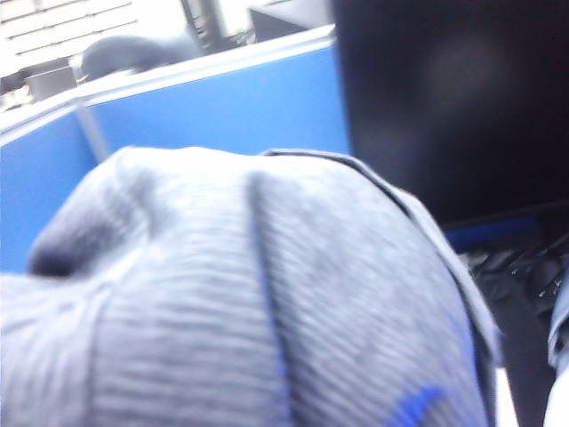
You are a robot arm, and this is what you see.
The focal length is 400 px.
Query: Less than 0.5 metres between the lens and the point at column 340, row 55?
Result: Yes.
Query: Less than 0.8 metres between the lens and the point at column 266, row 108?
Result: Yes.
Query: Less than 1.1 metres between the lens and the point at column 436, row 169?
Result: Yes.
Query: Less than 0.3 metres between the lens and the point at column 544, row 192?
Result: No.
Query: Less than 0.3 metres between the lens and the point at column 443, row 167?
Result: No.
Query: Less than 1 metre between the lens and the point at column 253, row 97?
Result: Yes.
